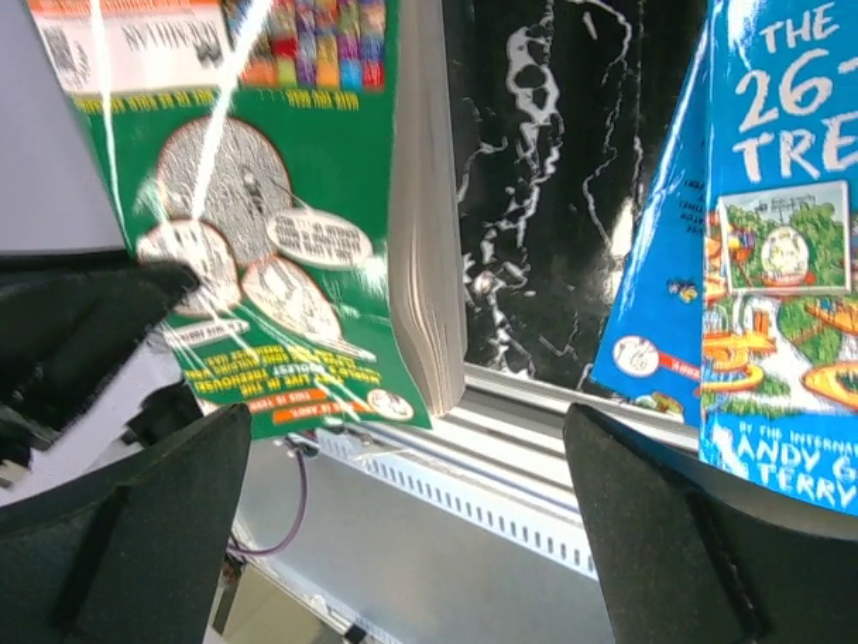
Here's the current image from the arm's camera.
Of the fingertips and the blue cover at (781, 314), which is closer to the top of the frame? The blue cover at (781, 314)
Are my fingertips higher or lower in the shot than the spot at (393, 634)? Higher
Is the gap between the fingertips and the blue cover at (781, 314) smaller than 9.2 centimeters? Nope
